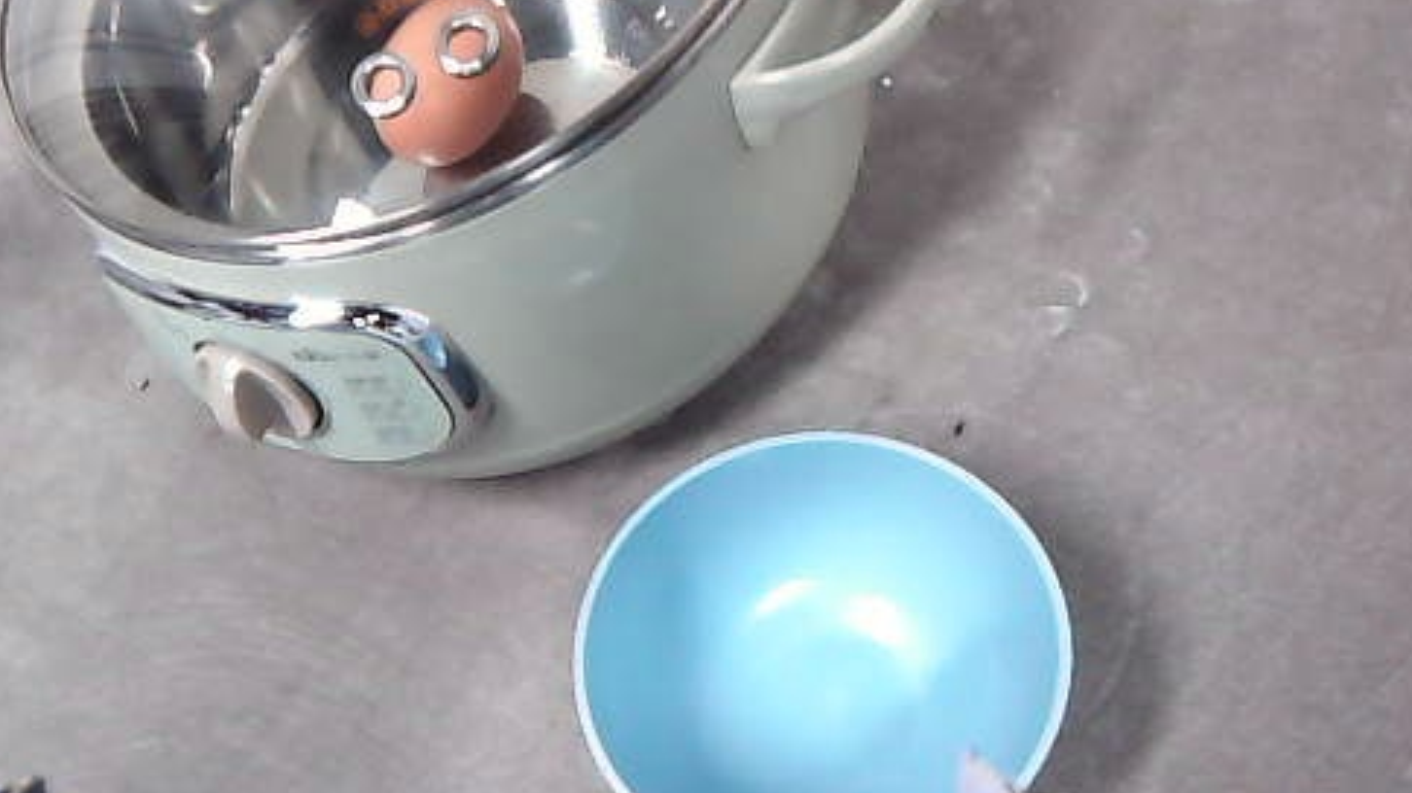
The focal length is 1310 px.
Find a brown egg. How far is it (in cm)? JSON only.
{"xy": [436, 115], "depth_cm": 41.6}
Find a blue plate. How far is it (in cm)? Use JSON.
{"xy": [827, 616], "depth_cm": 37.6}
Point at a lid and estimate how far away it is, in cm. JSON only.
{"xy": [191, 27], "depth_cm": 41.6}
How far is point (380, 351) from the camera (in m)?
0.34
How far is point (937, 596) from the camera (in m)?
0.36
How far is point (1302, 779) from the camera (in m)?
0.33
